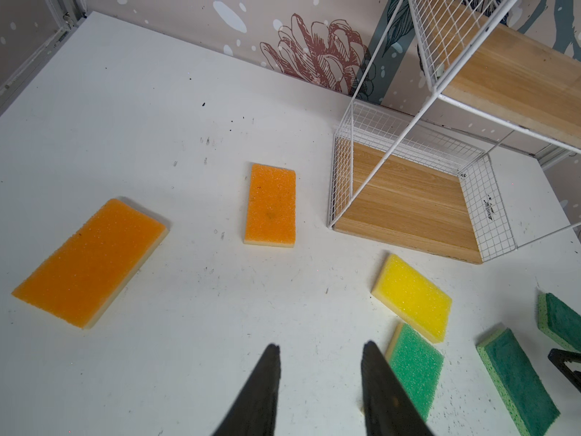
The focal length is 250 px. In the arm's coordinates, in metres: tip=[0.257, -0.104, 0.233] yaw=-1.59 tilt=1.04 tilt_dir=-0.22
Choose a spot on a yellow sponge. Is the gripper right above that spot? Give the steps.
Yellow sponge: at (414, 298)
Spot straight below the gripper: (252, 364)
Offset right in the image ≈ 0.222 m
Offset up in the image ≈ 0.078 m
Image right, in the arm's axes = (cos(yaw), sin(yaw)) = (cos(-1.59), sin(-1.59)) = (-0.019, -1.000)
Image up, in the arm's axes = (-sin(yaw), cos(yaw)) = (1.000, -0.019)
Move = offset right × image right + offset up × image up = 0.222 × (-0.019, -1.000) + 0.078 × (1.000, -0.019) = (0.074, -0.223) m
Goal = tip + move = (0.257, -0.104) + (0.074, -0.223) = (0.331, -0.327) m
Length of the move = √(0.074² + (-0.223)²) = 0.235 m
Lined up (within 0.02 m)? 0.235 ≥ 0.02, so no
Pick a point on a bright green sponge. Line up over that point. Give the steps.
Bright green sponge: at (414, 360)
Spot straight below the gripper: (252, 364)
Offset right in the image ≈ 0.204 m
Offset up in the image ≈ 0.004 m
Image right, in the arm's axes = (cos(yaw), sin(yaw)) = (cos(-1.59), sin(-1.59)) = (-0.019, -1.000)
Image up, in the arm's axes = (-sin(yaw), cos(yaw)) = (1.000, -0.019)
Move = offset right × image right + offset up × image up = 0.204 × (-0.019, -1.000) + 0.004 × (1.000, -0.019) = (0.000, -0.204) m
Goal = tip + move = (0.257, -0.104) + (0.000, -0.204) = (0.257, -0.308) m
Length of the move = √(0.000² + (-0.204)²) = 0.204 m
Lined up before moving (within 0.02 m)? 0.204 ≥ 0.02, so no
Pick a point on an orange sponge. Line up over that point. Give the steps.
Orange sponge: at (78, 280)
Spot straight below the gripper: (252, 364)
Offset right in the image ≈ -0.180 m
Offset up in the image ≈ 0.068 m
Image right, in the arm's axes = (cos(yaw), sin(yaw)) = (cos(-1.59), sin(-1.59)) = (-0.019, -1.000)
Image up, in the arm's axes = (-sin(yaw), cos(yaw)) = (1.000, -0.019)
Move = offset right × image right + offset up × image up = -0.180 × (-0.019, -1.000) + 0.068 × (1.000, -0.019) = (0.071, 0.179) m
Goal = tip + move = (0.257, -0.104) + (0.071, 0.179) = (0.328, 0.075) m
Length of the move = √(0.071² + 0.179²) = 0.193 m
Lined up before moving (within 0.02 m)? 0.193 ≥ 0.02, so no
